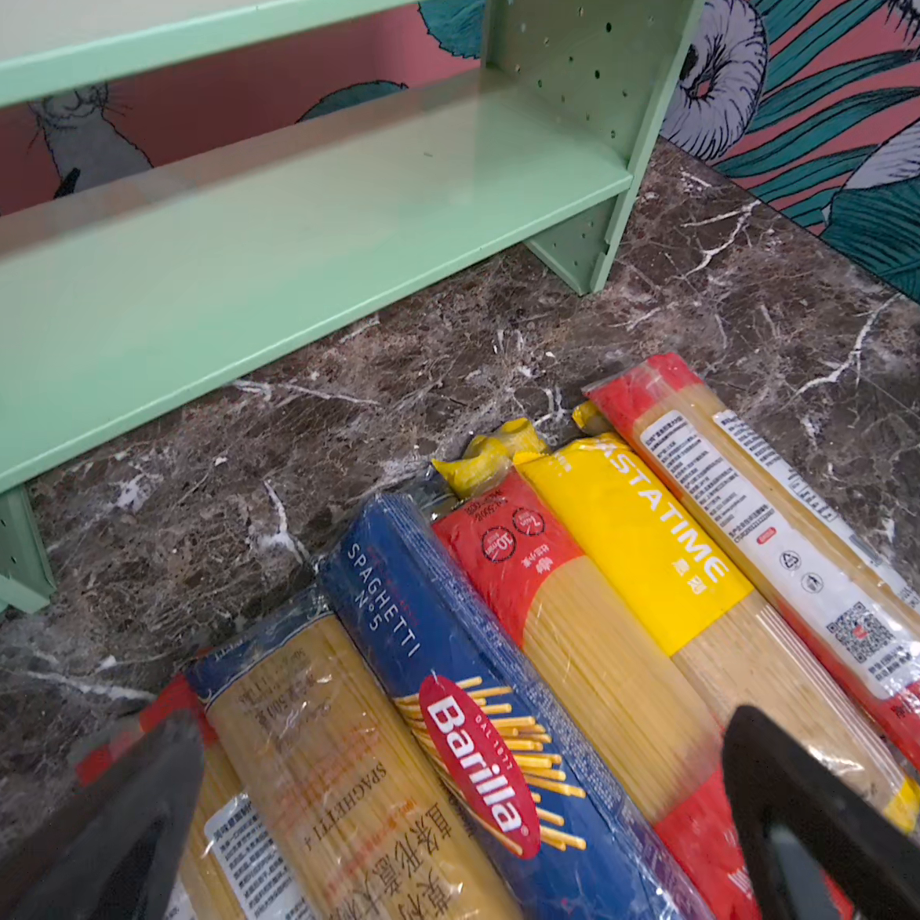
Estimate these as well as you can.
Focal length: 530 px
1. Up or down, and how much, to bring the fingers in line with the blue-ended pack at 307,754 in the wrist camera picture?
16.2cm down
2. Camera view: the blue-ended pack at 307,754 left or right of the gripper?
left
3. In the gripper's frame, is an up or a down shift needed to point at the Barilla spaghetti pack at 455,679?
down
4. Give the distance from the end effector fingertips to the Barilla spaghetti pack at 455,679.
18.3cm
